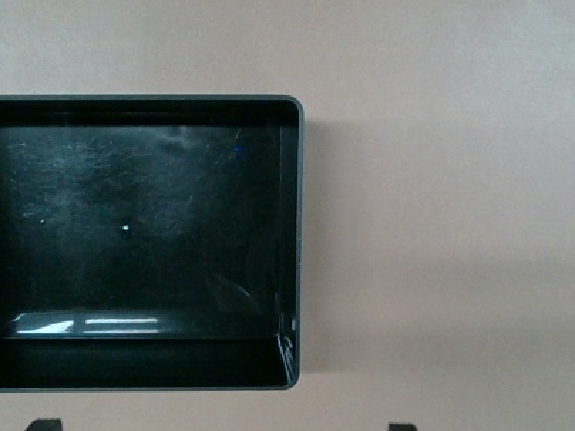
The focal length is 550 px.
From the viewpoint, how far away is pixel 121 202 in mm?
526

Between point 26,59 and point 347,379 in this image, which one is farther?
point 347,379

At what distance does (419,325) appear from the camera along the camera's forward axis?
562mm

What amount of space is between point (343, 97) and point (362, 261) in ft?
0.525

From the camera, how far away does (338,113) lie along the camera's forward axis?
53.1 cm

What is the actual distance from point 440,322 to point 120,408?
1.117ft

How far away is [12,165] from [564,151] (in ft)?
1.752

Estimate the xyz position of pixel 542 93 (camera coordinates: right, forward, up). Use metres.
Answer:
(0.246, 0.542, 0.118)

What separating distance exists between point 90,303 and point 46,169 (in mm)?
137

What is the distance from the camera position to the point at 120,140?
0.518m

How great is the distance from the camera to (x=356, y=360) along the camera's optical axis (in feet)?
1.846

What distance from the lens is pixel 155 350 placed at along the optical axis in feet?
1.714

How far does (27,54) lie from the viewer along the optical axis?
19.84 inches

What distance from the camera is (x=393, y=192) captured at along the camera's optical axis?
0.544 meters

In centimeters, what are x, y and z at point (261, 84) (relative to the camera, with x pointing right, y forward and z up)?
(-2.5, 52.2, 12.3)

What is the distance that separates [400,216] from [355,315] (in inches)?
4.27

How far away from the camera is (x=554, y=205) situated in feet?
1.825

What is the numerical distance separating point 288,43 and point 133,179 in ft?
0.639

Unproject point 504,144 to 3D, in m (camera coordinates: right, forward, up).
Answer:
(0.211, 0.545, 0.069)

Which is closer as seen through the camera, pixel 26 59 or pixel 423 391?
pixel 26 59

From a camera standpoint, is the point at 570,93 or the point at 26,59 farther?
the point at 570,93
